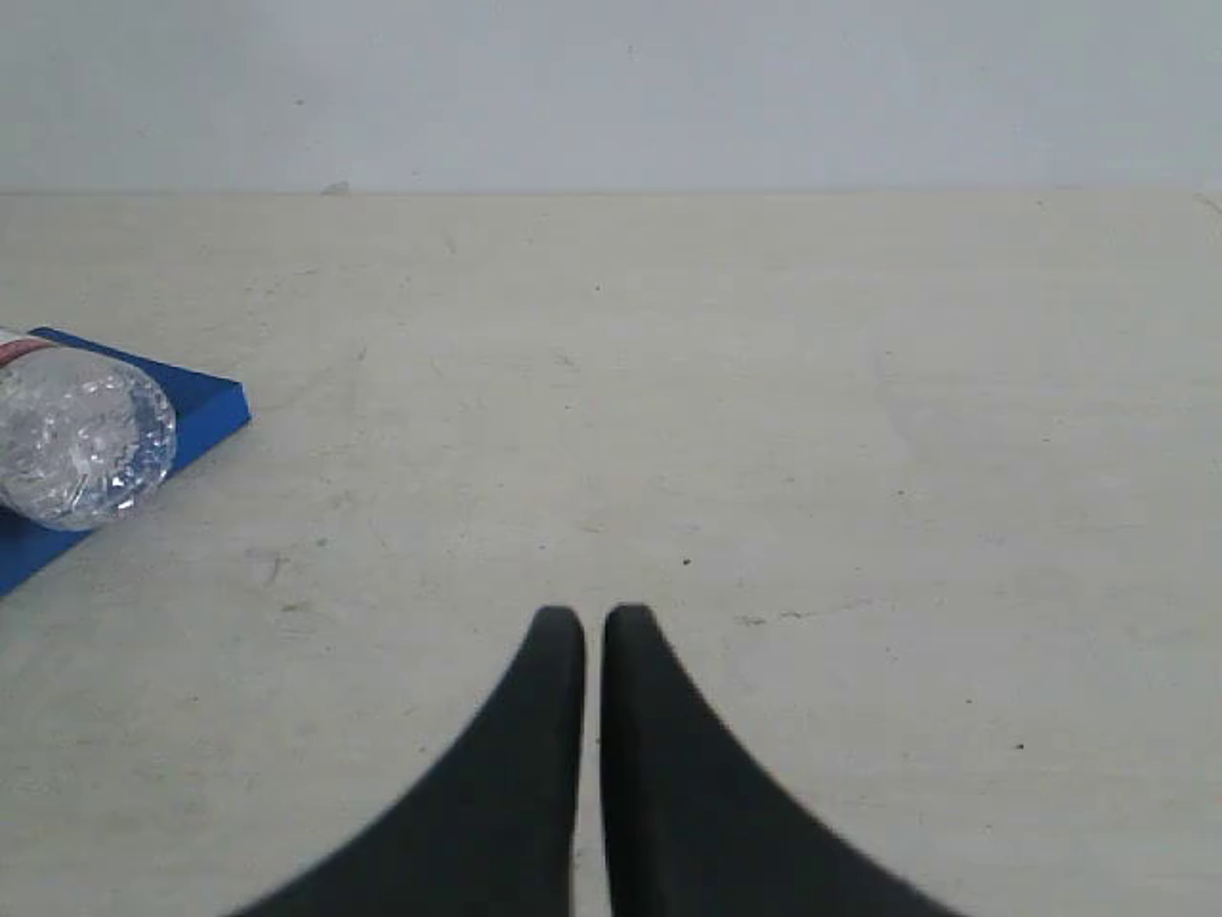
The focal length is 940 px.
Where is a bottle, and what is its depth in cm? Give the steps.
Pixel: (86, 421)
Edges: (88, 352), (88, 528)
Span in pixels = 528 - 352 = 176 px
Physical span: about 6.6 cm
Depth = focal length * physical span / span in pixels = 940 * 6.6 / 176 = 35.2 cm
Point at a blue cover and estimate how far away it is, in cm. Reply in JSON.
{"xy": [210, 402], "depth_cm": 42.1}
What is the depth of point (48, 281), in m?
0.568
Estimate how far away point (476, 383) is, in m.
0.468
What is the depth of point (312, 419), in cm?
44.7
